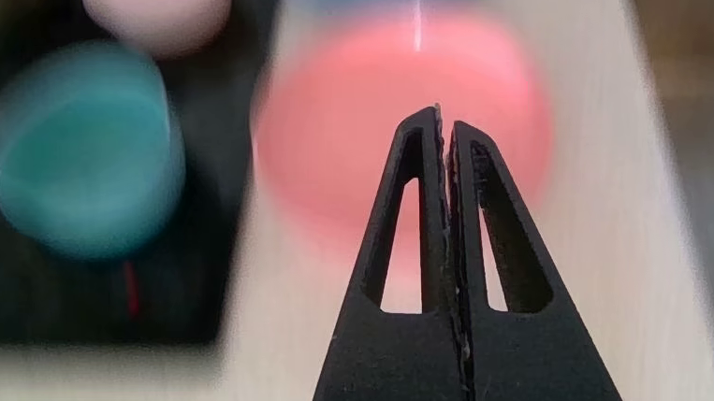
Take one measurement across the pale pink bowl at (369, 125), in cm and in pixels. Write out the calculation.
Physical size ≈ 20.9 cm
Endpoints: (255, 156), (540, 80)
Size in pixels = √((540 − 255)² + (156 − 80)²) = 295 px
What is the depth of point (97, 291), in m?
0.400
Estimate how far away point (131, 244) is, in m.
0.417
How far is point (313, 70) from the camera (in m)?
0.473
